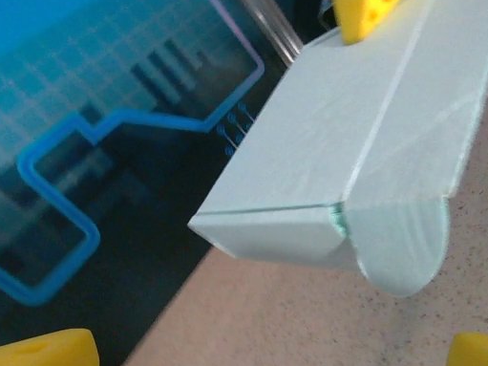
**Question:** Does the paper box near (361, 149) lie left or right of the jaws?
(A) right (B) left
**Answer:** A

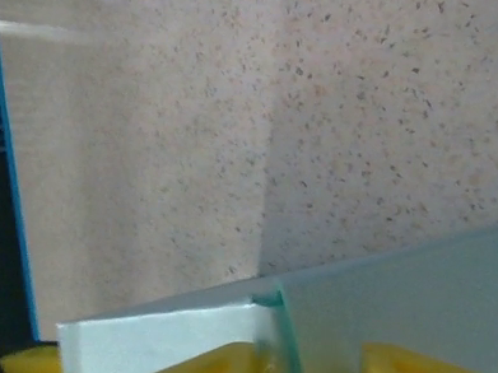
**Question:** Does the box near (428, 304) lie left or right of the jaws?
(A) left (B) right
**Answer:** B

